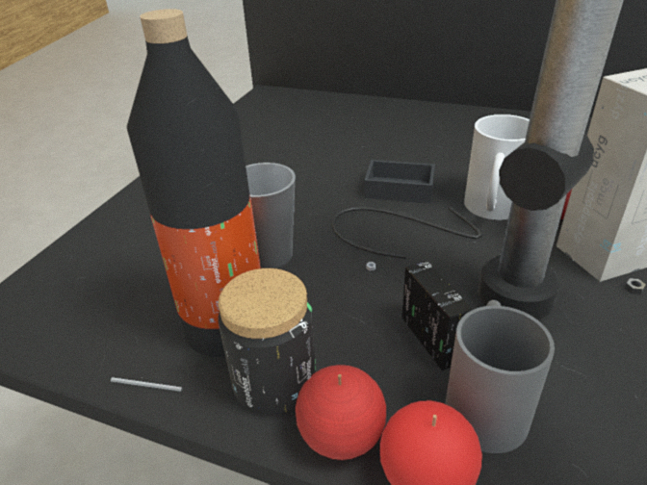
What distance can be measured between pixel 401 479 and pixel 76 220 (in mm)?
1986

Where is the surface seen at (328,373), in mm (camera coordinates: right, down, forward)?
(4, 104, 419)

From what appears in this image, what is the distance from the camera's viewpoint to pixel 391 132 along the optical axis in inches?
36.34

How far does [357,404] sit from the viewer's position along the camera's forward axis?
39.8 centimetres

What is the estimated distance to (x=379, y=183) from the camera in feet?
2.402

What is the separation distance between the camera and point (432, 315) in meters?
0.486

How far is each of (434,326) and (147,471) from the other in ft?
3.200

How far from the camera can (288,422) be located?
18.10 inches

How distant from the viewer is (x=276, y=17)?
104.1 centimetres

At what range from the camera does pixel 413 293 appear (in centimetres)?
51.3

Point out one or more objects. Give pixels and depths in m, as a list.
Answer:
- mug (491,160): 0.652 m
- box (635,167): 0.511 m
- bottle (192,177): 0.403 m

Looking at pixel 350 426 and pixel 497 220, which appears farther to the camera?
pixel 497 220

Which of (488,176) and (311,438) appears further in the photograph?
(488,176)

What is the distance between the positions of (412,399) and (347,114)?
0.647 m

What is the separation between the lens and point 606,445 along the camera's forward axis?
0.432 meters

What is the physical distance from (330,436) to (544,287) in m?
0.278

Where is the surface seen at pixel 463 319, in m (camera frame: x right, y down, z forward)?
(0.110, 0.060, 0.418)

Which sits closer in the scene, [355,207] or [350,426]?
[350,426]
